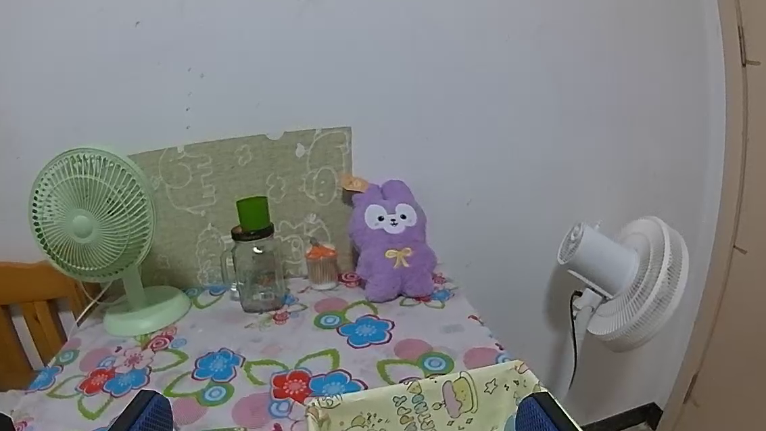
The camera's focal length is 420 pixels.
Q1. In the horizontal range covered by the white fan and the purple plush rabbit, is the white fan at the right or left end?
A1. right

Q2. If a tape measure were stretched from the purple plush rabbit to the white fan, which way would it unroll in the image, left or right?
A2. right

